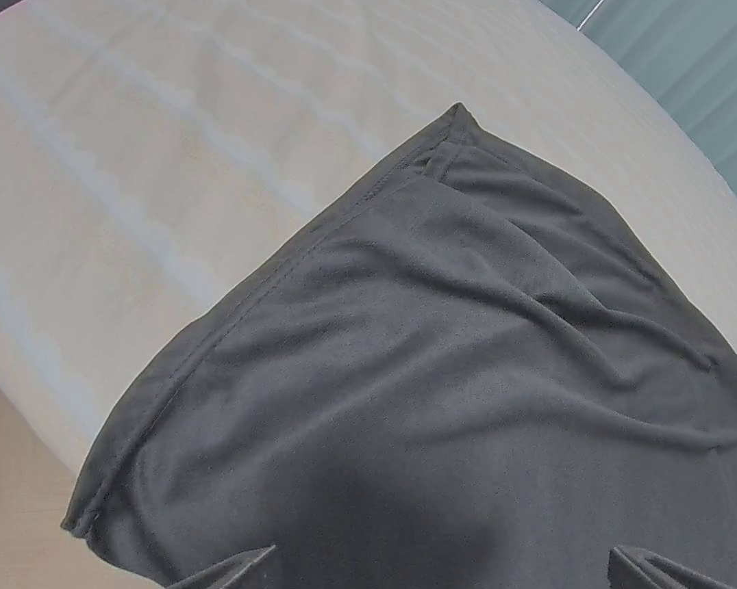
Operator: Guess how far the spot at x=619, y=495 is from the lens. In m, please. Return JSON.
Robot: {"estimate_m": 0.162}
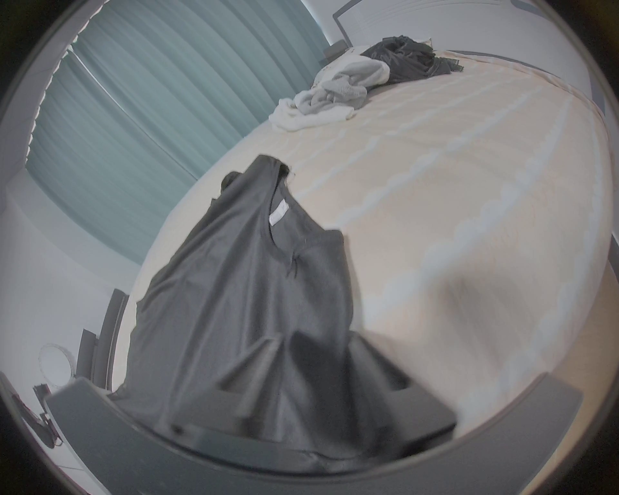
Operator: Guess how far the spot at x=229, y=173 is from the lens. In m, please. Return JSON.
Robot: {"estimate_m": 0.362}
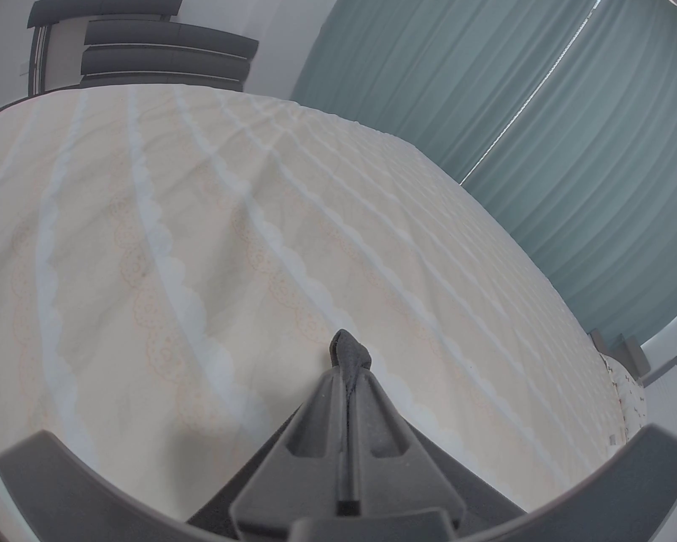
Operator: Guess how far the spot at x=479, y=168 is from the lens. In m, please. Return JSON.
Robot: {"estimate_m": 1.053}
